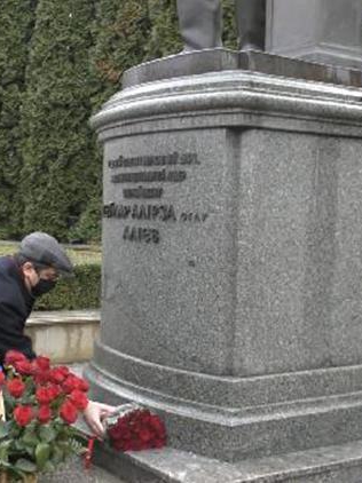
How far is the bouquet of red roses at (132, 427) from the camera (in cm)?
372.7
